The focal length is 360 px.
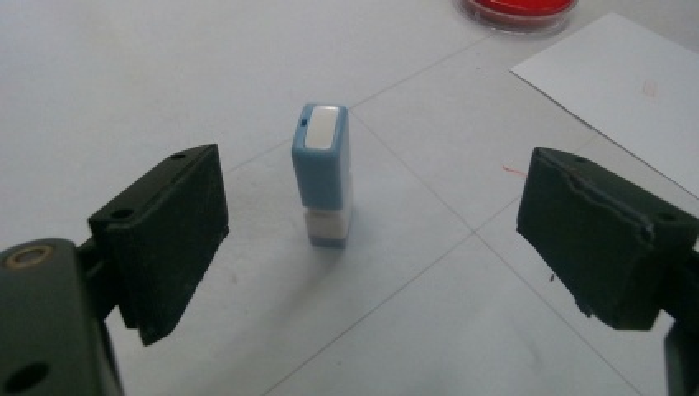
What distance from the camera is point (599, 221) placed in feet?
0.230

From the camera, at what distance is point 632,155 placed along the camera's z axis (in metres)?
0.178

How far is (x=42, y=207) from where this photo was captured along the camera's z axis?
0.513 feet

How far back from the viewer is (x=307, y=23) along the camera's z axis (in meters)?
0.234

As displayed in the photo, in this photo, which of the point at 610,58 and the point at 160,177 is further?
the point at 610,58

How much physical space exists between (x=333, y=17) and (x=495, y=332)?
21.1 centimetres

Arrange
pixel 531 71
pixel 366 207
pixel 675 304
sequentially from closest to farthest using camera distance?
pixel 675 304 < pixel 366 207 < pixel 531 71

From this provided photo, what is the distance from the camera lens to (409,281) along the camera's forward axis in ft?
0.466

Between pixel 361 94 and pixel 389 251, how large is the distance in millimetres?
94

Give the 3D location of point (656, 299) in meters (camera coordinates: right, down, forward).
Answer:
(0.056, 0.018, 0.065)

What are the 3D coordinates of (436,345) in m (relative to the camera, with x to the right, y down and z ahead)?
(0.031, 0.053, 0.129)

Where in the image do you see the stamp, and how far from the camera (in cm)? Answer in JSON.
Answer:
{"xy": [323, 174], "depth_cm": 10.7}

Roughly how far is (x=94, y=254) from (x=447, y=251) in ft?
0.399

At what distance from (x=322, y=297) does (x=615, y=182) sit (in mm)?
101

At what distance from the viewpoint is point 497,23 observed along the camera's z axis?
232mm

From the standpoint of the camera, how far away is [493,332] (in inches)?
5.20

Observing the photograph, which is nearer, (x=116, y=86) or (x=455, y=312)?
(x=455, y=312)

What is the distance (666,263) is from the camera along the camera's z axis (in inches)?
2.44
